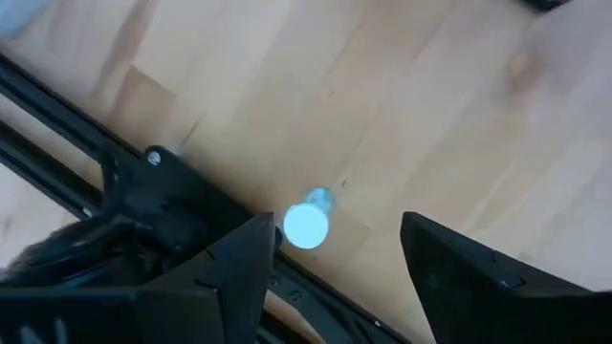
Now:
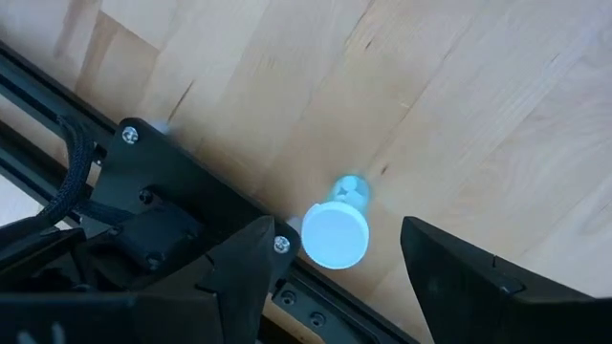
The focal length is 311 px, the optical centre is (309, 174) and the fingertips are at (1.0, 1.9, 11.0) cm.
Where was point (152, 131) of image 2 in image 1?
[171, 155]
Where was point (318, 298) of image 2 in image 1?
[295, 280]
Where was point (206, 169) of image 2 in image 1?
[212, 183]
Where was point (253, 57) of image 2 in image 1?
[248, 100]
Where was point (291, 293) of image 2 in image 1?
[276, 277]
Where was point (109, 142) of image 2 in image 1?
[136, 164]
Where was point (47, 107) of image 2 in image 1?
[87, 138]
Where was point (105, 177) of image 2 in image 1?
[132, 191]
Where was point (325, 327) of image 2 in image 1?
[301, 301]
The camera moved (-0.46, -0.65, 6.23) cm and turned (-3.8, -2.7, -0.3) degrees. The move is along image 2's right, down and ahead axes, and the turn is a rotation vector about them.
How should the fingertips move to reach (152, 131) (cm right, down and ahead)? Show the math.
Match in image 1: (171, 155)
Lens distortion: small
Without the rotation = (171, 155) rotated by (3.8, 2.7, 0.3) degrees = (188, 134)
Parallax in x = 188 - 152 = 36 px
Pixels from centre = 188 - 309 = -121 px
Depth = (focal length × move right - pixels from centre × move ahead) / parallax = (311 × (-0.46) - (-121) × 6.23) / 36 = (-143.06 - (-753.83)) / 36 = 610.77 / 36 = 17.0 cm
Right of the camera = (x - centre x) × depth / focal length = (152 - 309) × 17.0 / 311 = -8.6 cm
Down from the camera = (y - centre y) × depth / focal length = (131 - 174) × 17.0 / 311 = -2.4 cm
Offset = (right, down, depth) - fingertips = (-8.6, -2.4, 17.0) - (1.0, 1.9, 11.0) = (-9.6, -4.3, 6.0) cm
Between the fingers? no
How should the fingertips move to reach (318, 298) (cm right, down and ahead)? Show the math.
Match in image 1: (295, 280)
Lens distortion: small
Without the rotation = (295, 280) rotated by (3.8, 2.7, 0.3) degrees = (309, 257)
Parallax in y = 257 - 298 = -41 px
Pixels from centre = 257 - 174 = 83 px
Depth = (focal length × move down - pixels from centre × move ahead) / parallax = (311 × (-0.65) - 83 × 6.23) / (-41) = (-202.15 - 517.09) / (-41) = -719.24 / (-41) = 17.5 cm
Right of the camera = (x - centre x) × depth / focal length = (318 - 309) × 17.5 / 311 = 0.5 cm
Down from the camera = (y - centre y) × depth / focal length = (298 - 174) × 17.5 / 311 = 7.0 cm
Offset = (right, down, depth) - fingertips = (0.5, 7.0, 17.5) - (1.0, 1.9, 11.0) = (-0.5, 5.1, 6.5) cm
Between the fingers? no
